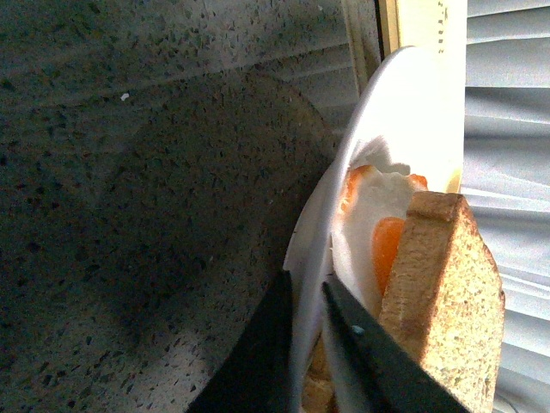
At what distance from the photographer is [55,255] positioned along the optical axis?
0.069 m

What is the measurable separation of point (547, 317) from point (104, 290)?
885 millimetres

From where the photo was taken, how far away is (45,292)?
0.225 ft

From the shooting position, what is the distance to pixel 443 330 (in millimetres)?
124

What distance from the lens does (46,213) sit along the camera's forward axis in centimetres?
6.8

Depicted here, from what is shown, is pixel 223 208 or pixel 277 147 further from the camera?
pixel 277 147

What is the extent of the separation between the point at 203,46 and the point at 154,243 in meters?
0.058

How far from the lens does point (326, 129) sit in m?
0.165

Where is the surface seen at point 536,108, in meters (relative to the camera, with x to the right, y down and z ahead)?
(0.327, -0.128, 0.424)

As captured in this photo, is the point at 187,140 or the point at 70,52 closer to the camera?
the point at 70,52

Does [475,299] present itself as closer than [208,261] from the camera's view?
No

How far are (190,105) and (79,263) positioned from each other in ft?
0.166

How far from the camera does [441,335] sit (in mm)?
123

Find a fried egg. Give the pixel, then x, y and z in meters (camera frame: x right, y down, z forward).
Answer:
[387, 237], at (0.048, 0.011, 0.147)

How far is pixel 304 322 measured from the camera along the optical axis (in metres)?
0.088

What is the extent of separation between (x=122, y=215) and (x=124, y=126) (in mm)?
21

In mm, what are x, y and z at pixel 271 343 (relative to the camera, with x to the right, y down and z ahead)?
(-1, 28, 71)

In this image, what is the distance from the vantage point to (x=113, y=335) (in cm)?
8.2
